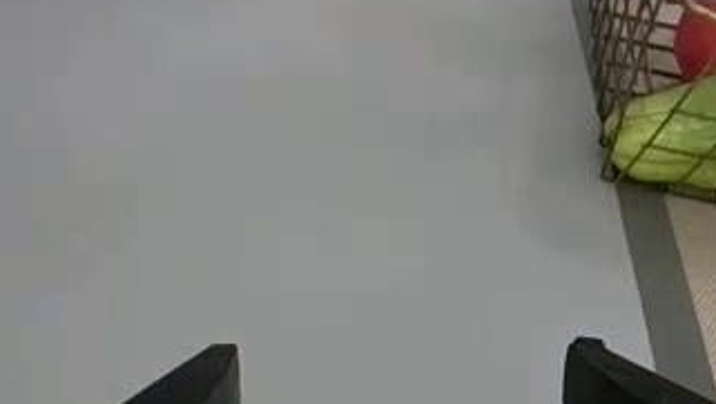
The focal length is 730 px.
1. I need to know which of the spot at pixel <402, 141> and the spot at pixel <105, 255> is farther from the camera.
the spot at pixel <402, 141>
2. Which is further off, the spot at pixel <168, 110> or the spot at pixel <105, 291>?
the spot at pixel <168, 110>
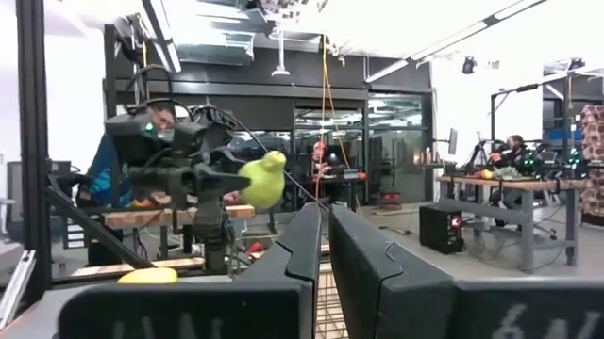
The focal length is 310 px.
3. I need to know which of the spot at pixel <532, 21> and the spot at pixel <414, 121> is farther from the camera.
the spot at pixel <414, 121>
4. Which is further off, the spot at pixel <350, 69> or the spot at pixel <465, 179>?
the spot at pixel <350, 69>
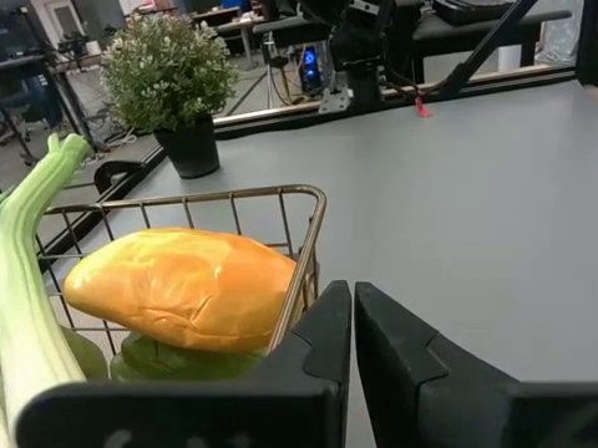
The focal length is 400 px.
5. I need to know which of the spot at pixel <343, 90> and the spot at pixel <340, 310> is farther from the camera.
the spot at pixel <343, 90>
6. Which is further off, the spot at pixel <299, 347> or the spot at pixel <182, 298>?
the spot at pixel <182, 298>
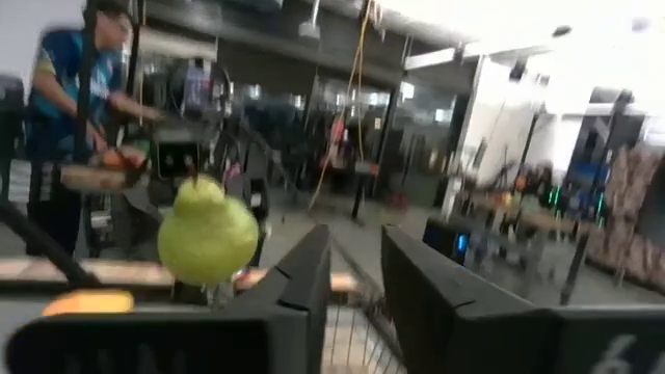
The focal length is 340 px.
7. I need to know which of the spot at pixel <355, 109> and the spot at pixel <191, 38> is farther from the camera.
the spot at pixel <355, 109>
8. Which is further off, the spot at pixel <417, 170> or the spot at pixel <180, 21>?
the spot at pixel <417, 170>
